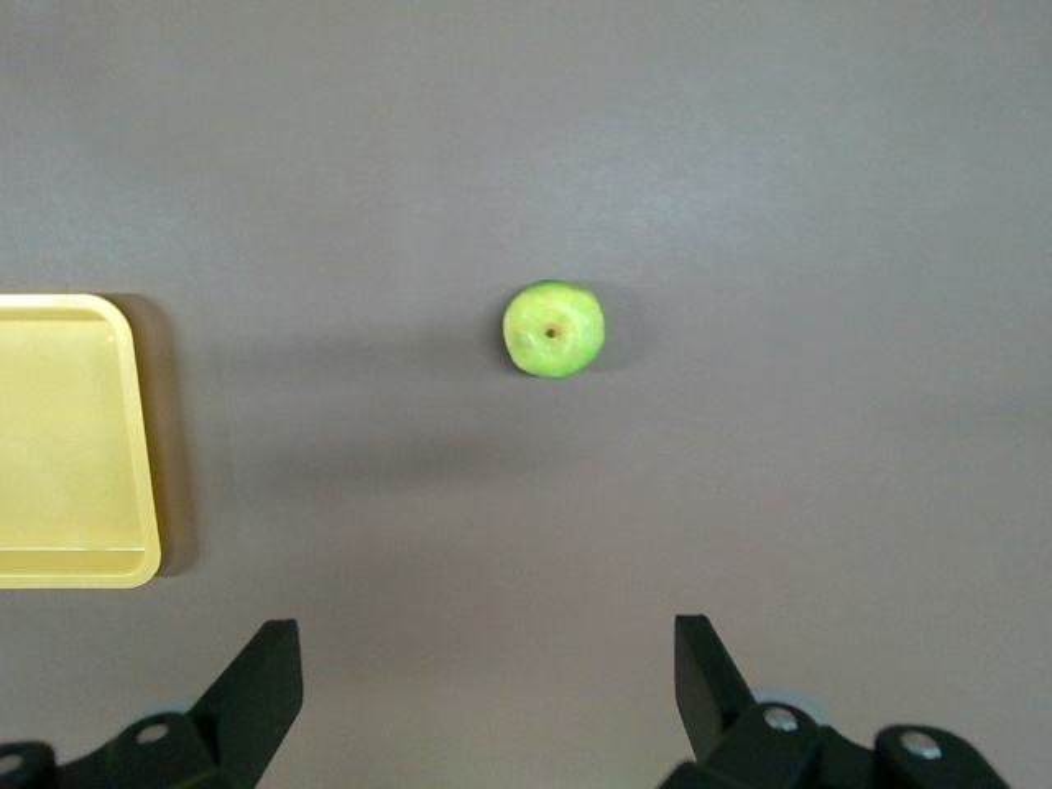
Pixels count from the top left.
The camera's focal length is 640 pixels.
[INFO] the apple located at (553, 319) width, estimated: 3.0 in.
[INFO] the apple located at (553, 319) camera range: 18.9 in.
